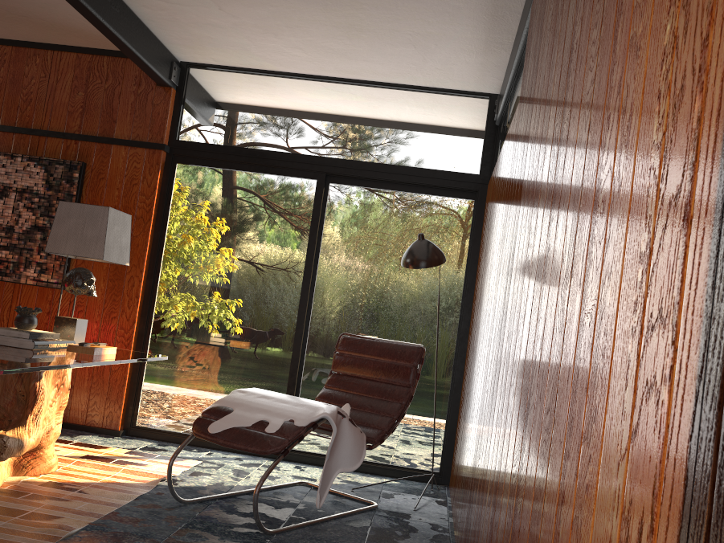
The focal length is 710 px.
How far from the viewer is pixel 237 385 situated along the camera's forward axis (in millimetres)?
4731

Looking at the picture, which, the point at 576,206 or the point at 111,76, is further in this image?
the point at 111,76

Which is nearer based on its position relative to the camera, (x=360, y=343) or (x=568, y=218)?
(x=568, y=218)

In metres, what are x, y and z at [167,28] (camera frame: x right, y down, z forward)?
(-1.19, -1.49, 4.40)

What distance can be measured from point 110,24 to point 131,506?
2.55 metres

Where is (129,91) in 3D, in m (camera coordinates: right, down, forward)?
(-1.58, -1.23, 4.90)

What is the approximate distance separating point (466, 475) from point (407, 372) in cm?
88

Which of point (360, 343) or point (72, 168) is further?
point (72, 168)

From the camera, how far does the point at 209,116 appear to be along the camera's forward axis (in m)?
4.92

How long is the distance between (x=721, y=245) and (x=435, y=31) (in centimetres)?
353

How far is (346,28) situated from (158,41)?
134 centimetres

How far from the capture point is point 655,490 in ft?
2.24

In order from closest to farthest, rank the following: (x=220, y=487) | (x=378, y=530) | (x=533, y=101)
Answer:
(x=533, y=101)
(x=378, y=530)
(x=220, y=487)

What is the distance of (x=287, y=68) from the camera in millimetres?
4803

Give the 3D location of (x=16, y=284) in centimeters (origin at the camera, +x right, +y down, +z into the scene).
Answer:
(-234, 9, 486)

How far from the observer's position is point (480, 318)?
367 cm

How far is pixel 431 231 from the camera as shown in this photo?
474cm

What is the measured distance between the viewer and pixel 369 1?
3.64 m

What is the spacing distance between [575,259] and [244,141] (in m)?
3.90

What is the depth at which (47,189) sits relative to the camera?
15.8 feet

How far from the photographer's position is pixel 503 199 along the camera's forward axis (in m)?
3.15

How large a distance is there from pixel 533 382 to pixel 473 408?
1774 mm

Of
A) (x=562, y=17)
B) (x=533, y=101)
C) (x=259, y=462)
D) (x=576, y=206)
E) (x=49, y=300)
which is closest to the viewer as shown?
(x=576, y=206)
